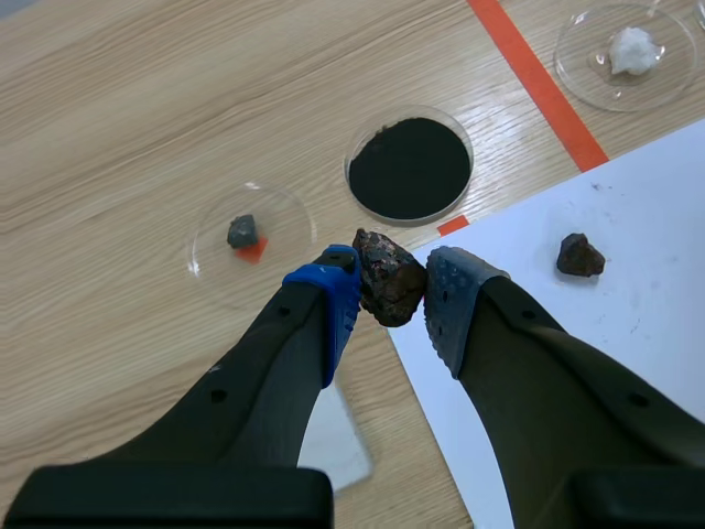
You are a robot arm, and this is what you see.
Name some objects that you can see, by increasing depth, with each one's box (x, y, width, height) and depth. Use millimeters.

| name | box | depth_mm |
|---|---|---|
| white paper sheet | [390, 120, 315, 409] | 271 |
| white cotton ball | [609, 28, 50, 47] | 287 |
| black powder | [349, 118, 122, 101] | 301 |
| petri dish | [186, 182, 130, 127] | 302 |
| petri dish | [554, 3, 143, 109] | 307 |

